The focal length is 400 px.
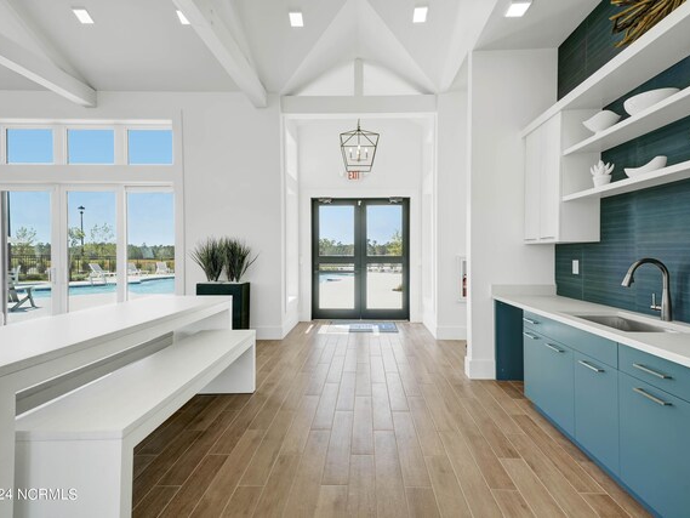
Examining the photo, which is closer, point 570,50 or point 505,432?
point 505,432

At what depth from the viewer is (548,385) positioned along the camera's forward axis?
110 inches

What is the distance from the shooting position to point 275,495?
2.02 meters

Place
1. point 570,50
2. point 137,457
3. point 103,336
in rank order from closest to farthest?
point 103,336 < point 137,457 < point 570,50

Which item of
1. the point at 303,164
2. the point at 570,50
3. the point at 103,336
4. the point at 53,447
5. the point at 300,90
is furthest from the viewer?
the point at 303,164

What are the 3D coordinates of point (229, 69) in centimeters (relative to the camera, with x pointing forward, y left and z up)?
(441, 125, 206)

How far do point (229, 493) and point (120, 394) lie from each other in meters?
0.73

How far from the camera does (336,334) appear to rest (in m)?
6.02

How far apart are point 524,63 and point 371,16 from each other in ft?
6.32

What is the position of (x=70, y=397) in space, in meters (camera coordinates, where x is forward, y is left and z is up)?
(1.94, 1.29, -0.65)

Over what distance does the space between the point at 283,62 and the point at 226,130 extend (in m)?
1.25

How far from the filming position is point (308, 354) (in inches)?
191

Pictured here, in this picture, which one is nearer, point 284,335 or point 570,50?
point 570,50

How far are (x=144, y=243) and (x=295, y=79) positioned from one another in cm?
315

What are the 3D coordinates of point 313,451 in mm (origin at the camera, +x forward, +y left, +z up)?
(2462, 190, -1177)

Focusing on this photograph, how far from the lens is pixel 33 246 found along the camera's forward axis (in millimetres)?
5868

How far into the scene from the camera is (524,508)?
1.88m

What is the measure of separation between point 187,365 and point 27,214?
16.6 ft

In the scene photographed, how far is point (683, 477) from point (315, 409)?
2248 mm

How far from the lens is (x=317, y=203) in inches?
287

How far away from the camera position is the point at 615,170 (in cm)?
295

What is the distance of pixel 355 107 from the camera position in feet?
18.3

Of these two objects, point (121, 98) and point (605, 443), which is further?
point (121, 98)
